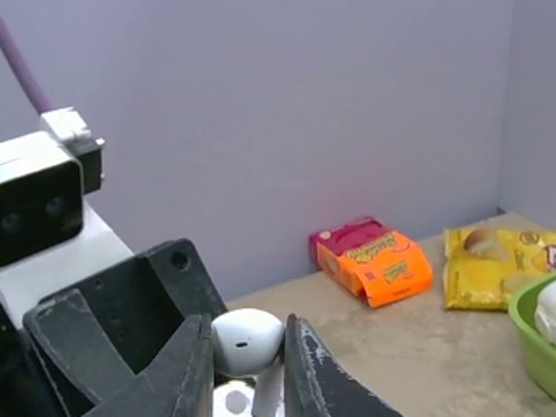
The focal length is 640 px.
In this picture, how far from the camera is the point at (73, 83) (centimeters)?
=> Depth: 72.3 cm.
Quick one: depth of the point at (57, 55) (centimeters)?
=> Estimated at 70.7 cm.
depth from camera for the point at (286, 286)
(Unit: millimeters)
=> That's 875 mm.
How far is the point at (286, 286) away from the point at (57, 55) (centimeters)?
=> About 41.1 cm, straight-line.
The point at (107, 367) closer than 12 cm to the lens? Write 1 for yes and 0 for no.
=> 0
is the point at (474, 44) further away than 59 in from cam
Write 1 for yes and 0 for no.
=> 0
